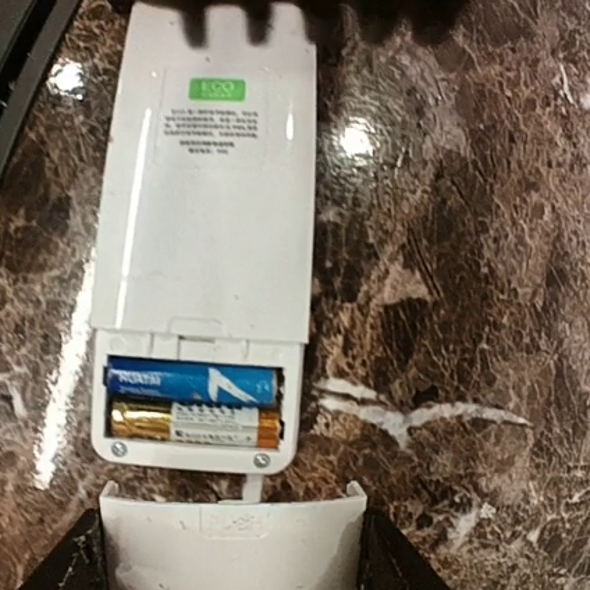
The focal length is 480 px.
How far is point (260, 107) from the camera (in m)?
0.118
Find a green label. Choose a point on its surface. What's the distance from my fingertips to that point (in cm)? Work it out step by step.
Where the fingertips would meet: at (232, 532), depth ≈ 9.4 cm
Green label: at (205, 88), depth ≈ 11.8 cm
Ahead = object depth − fingertip depth = 11.8 − 9.4 = 2.4 cm
Right of the fingertips ≈ -0.7 cm
Down from the fingertips ≈ -10.5 cm
Distance = √(ahead² + right² + down²) = √(2.4² + (-0.7)² + (-10.5)²) = 10.8 cm
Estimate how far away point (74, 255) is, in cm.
13.2
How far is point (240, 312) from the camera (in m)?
0.114
